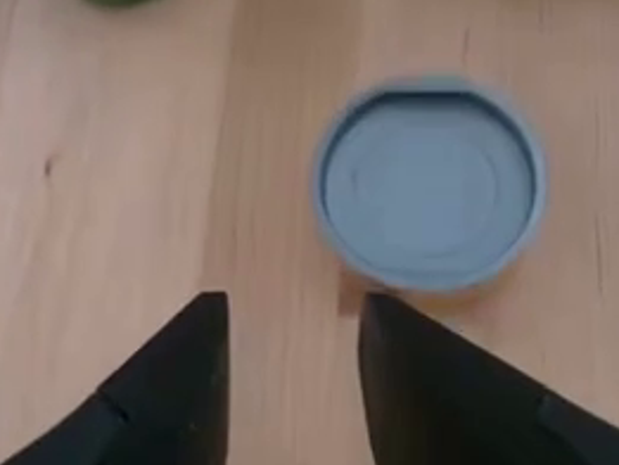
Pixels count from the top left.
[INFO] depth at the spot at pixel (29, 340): 26.1 cm
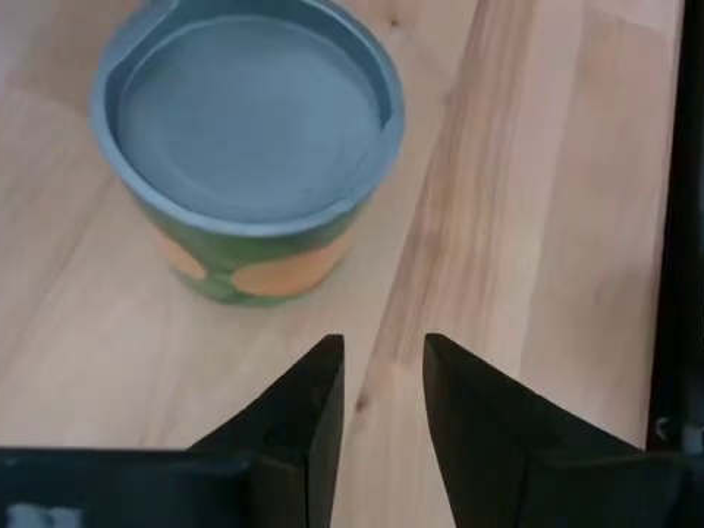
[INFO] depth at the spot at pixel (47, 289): 13.1 cm
